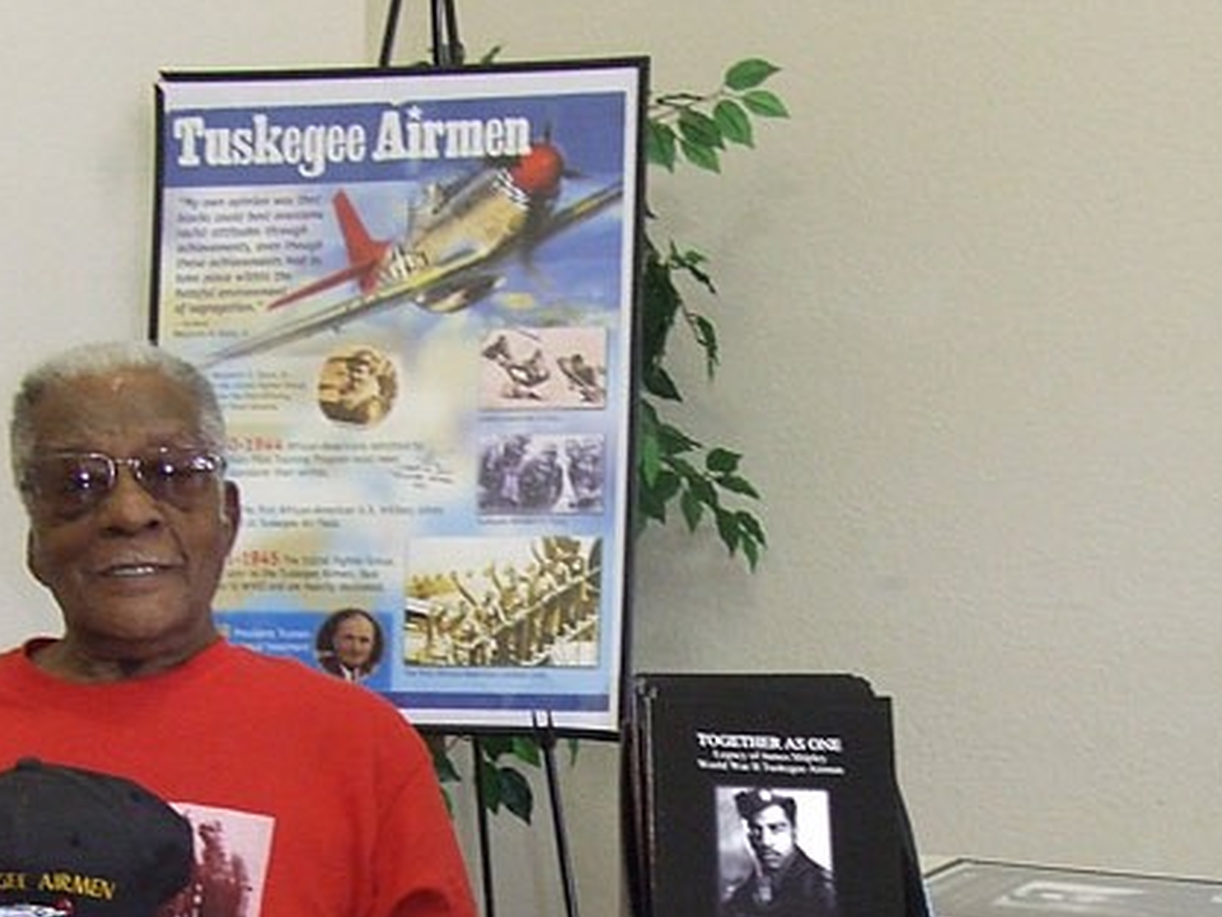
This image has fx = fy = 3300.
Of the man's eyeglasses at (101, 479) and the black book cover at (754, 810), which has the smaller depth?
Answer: The black book cover
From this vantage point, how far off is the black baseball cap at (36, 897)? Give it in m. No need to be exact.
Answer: 1.93 m
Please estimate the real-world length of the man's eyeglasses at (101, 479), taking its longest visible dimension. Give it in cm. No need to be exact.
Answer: 14 cm
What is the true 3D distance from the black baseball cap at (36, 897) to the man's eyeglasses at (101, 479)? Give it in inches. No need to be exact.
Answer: 19 in
